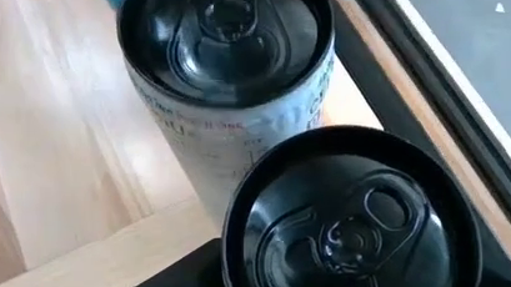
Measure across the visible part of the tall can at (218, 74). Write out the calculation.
True size: about 5.5 cm
Edge pixels: (153, 113), (331, 9)
Apparent size = sqrt((331 - 153)^2 + (113 - 9)^2) = 206 px
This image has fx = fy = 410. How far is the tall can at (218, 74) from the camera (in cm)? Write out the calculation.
Depth = focal length * true size / apparent size = 410 * 5.5 / 206 = 10.9 cm
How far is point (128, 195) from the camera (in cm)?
29.3
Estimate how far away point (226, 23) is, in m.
0.105
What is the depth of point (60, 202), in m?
0.287
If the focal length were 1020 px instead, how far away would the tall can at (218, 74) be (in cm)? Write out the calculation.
Depth = focal length * true size / apparent size = 1020 * 5.5 / 206 = 27.2 cm
